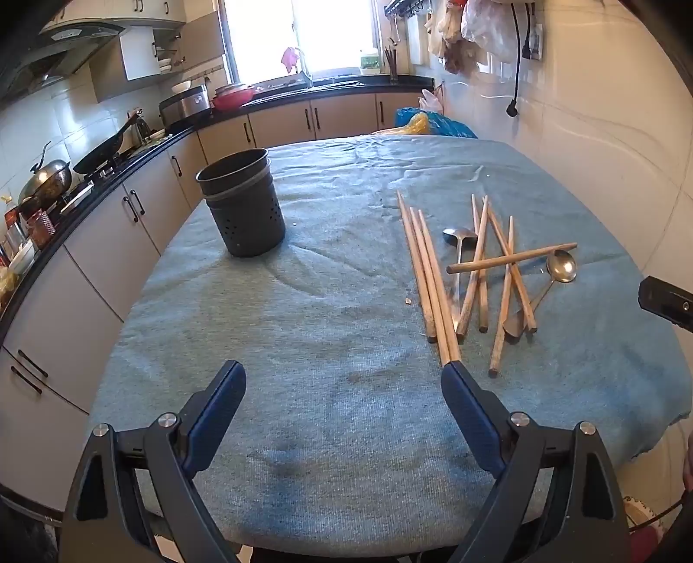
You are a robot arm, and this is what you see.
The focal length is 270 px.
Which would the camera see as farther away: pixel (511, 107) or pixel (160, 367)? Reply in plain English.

I think pixel (511, 107).

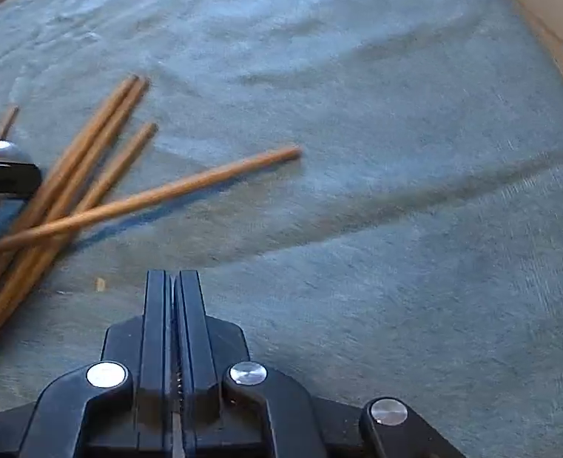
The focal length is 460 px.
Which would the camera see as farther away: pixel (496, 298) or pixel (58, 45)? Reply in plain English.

I think pixel (58, 45).

